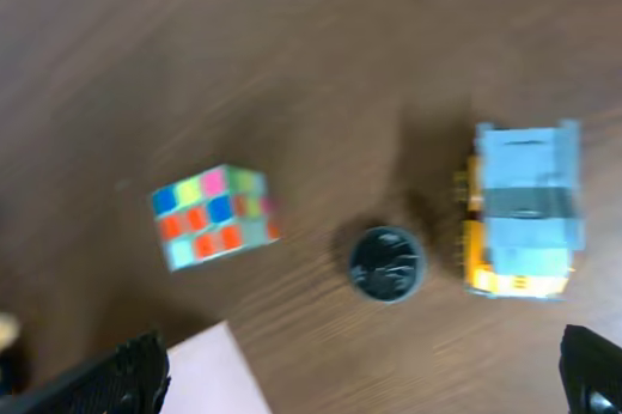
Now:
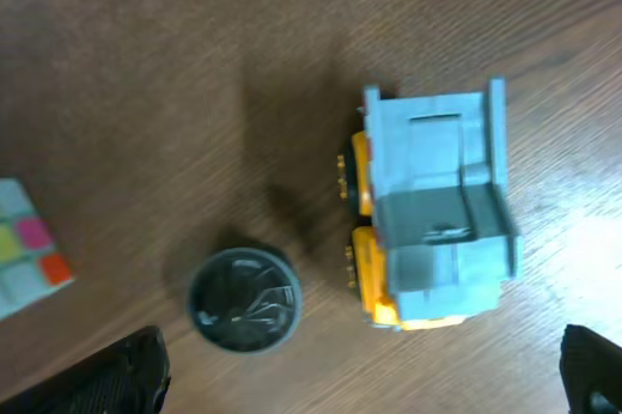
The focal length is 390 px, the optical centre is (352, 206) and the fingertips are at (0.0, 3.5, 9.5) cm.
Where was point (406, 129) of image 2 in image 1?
[504, 149]
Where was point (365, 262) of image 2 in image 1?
[469, 241]
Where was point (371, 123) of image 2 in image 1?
[480, 143]
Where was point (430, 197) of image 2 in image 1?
[518, 192]
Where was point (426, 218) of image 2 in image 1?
[514, 204]
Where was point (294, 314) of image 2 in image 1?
[417, 276]
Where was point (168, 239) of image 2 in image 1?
[336, 221]
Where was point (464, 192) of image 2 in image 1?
[541, 190]
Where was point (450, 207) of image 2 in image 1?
[530, 199]
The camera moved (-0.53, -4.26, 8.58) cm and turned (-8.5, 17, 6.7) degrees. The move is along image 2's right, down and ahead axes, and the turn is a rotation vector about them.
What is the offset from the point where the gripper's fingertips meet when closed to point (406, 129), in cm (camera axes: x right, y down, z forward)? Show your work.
Same point in image 1: (504, 149)
Lens distortion: small
Corrected for the turn = (504, 149) rotated by (8.5, -17, -6.7) degrees = (374, 83)
Disparity in y = 83 - 129 = -46 px
Pixels from centre = 83 - 206 = -123 px
Depth = (focal length * move down - pixels from centre * move ahead) / disparity = (390 * (-4.26) - (-123) * 8.58) / (-46) = (-1661.4 - (-1055.34)) / (-46) = -606.06 / (-46) = 13.2 cm
Right of the camera = (x - centre x) * depth / focal length = (406 - 352) * 13.2 / 390 = 1.8 cm
Down from the camera = (y - centre y) * depth / focal length = (129 - 206) * 13.2 / 390 = -2.6 cm
From the fingertips = (right, down, depth) - fingertips = (1.8, -2.6, 13.2) - (0.0, 3.5, 9.5) = (1.8, -6.1, 3.7) cm
Would closing now pinch that exact spot? no
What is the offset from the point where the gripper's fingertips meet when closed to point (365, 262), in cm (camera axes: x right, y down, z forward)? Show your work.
Same point in image 1: (469, 241)
Lens distortion: small
Corrected for the turn = (469, 241) rotated by (8.5, -17, -6.7) degrees = (350, 176)
Disparity in y = 176 - 262 = -86 px
Pixels from centre = 176 - 206 = -30 px
Depth = (focal length * move down - pixels from centre * move ahead) / disparity = (390 * (-4.26) - (-30) * 8.58) / (-86) = (-1661.4 - (-257.4)) / (-86) = -1404 / (-86) = 16.3 cm
Right of the camera = (x - centre x) * depth / focal length = (365 - 352) * 16.3 / 390 = 0.5 cm
Down from the camera = (y - centre y) * depth / focal length = (262 - 206) * 16.3 / 390 = 2.3 cm
From the fingertips = (right, down, depth) - fingertips = (0.5, 2.3, 16.3) - (0.0, 3.5, 9.5) = (0.5, -1.2, 6.8) cm
Would closing now pinch that exact spot? no
